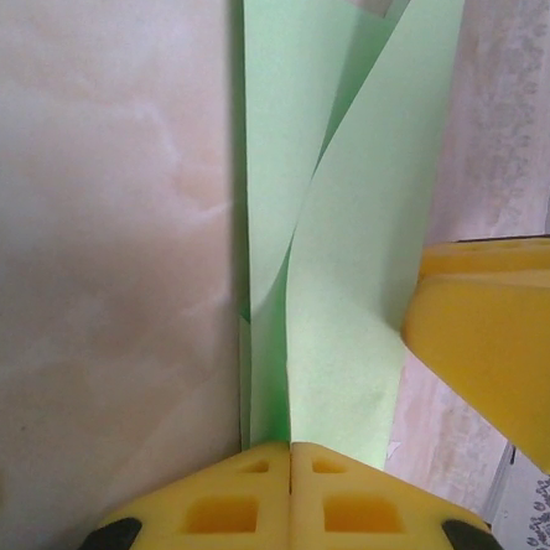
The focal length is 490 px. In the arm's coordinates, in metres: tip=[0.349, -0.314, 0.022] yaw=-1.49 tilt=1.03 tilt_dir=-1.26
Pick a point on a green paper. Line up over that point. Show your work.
Green paper: at (361, 229)
Going straight down, the gripper lands at: (253, 454)
Gap right in the image: about 0.022 m
Gap up in the image: about 0.043 m
Image right, in the arm's axes = (cos(yaw), sin(yaw)) = (cos(-1.49), sin(-1.49)) = (0.081, -0.997)
Image up, in the arm's axes = (-sin(yaw), cos(yaw)) = (0.997, 0.081)
Move = gap right * image right + gap up * image up = 0.022 * (0.081, -0.997) + 0.043 * (0.997, 0.081) = (0.045, -0.018) m
Target = tip + move = (0.349, -0.314) + (0.045, -0.018) = (0.394, -0.332) m
Length of the move = sqrt(0.045^2 + (-0.018)^2) = 0.048 m
Already lined up (within 0.02 m)? 0.048 >= 0.02, so no
